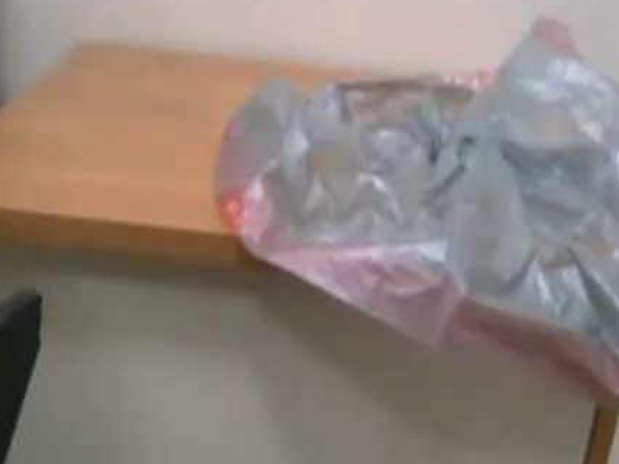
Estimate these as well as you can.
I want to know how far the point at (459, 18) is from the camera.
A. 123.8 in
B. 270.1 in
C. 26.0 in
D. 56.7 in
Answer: C. 26.0 in
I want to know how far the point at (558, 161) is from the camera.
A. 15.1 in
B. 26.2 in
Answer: A. 15.1 in
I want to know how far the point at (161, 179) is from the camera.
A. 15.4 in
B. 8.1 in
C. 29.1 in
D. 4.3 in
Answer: A. 15.4 in
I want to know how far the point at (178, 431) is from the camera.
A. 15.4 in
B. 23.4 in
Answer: A. 15.4 in
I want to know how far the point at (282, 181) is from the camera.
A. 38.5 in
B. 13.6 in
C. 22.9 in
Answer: B. 13.6 in
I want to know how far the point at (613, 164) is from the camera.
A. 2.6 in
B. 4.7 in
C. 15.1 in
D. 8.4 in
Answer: C. 15.1 in
